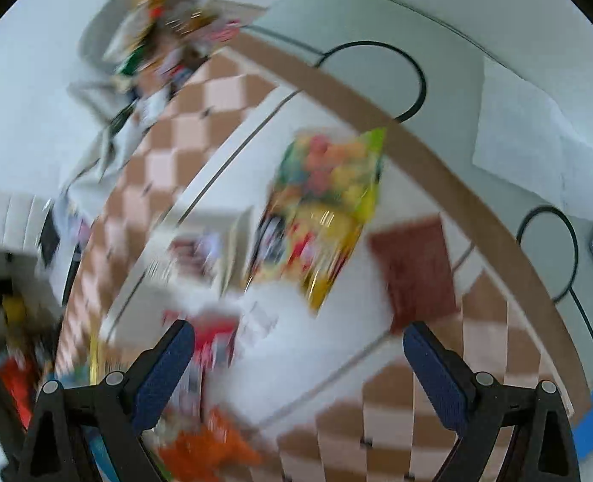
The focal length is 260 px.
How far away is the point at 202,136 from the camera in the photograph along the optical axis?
25.3 cm

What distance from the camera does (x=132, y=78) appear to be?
1.749 feet

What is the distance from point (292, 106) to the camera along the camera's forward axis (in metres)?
0.225

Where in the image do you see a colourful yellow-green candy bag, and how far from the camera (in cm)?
(325, 214), 18.7 cm

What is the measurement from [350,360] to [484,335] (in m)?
0.119

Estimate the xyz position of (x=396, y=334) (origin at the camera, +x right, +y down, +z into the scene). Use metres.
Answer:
(0.080, 0.074, 0.190)

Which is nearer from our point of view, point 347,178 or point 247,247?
point 347,178

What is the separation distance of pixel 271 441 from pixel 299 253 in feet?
0.672

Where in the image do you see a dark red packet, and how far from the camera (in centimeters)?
(419,270), 18.5 centimeters

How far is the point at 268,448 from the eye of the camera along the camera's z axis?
0.216 m

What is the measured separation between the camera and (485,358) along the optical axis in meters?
0.164

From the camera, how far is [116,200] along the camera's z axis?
0.292 meters

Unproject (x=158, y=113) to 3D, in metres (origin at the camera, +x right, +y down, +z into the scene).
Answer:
(-0.390, -0.363, 0.606)

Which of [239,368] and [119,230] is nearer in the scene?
[239,368]

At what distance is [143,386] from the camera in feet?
0.201

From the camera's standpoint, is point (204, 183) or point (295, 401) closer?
point (295, 401)

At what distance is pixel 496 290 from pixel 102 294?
0.462m

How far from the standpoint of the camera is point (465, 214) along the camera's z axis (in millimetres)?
178

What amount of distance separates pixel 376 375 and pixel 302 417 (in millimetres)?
83
